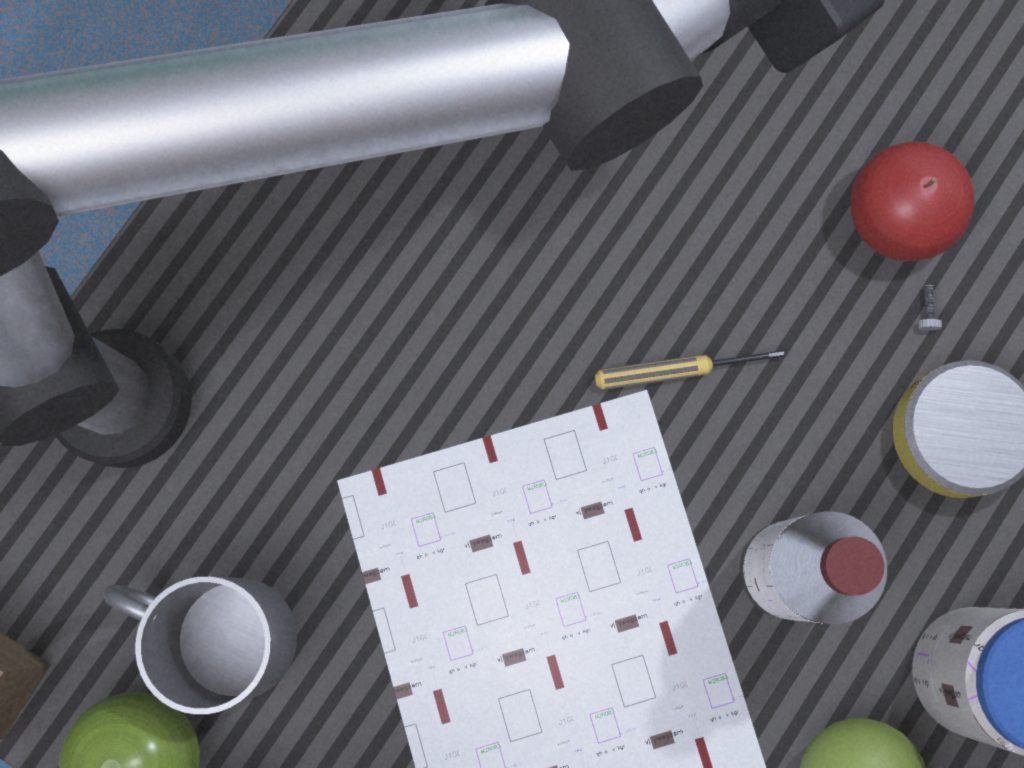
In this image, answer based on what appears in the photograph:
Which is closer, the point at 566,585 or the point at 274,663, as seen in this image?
the point at 274,663

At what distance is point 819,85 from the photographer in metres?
0.868

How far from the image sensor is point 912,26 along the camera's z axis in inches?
34.43

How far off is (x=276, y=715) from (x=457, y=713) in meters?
0.114

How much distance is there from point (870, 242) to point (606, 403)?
0.198 m

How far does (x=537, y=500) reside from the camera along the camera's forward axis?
2.702 feet

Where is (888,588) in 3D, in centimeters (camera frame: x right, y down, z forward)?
(24.0, 13.1, 81.4)

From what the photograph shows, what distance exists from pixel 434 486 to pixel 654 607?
0.527 ft

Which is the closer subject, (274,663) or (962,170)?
(274,663)

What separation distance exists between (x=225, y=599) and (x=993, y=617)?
1.519 feet

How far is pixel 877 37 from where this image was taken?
87.3 centimetres

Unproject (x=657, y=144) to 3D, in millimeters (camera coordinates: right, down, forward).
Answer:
(98, -162, 862)

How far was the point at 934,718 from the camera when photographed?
793 millimetres

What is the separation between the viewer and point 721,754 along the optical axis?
2.618 feet

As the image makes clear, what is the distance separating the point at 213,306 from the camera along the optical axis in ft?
2.772

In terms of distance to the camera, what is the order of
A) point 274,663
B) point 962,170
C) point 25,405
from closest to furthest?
point 25,405
point 274,663
point 962,170

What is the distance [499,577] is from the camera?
0.816m
